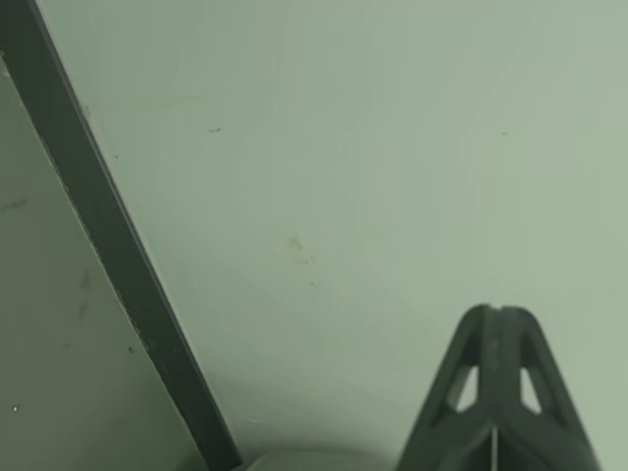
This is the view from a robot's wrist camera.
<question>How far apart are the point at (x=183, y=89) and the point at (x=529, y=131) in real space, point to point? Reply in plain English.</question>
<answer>The direct distance between the point at (x=183, y=89) and the point at (x=529, y=131) works out to 29 centimeters.</answer>
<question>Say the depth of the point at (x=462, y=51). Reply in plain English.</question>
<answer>The point at (x=462, y=51) sits 53 centimeters from the camera.</answer>
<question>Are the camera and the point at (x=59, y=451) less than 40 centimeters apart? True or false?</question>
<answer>false</answer>
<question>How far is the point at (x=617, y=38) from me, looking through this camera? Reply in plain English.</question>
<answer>The camera's distance to the point at (x=617, y=38) comes out to 48 centimeters.</answer>
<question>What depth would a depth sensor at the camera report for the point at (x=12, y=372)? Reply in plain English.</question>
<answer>The distance from the camera to the point at (x=12, y=372) is 66 centimeters.</answer>
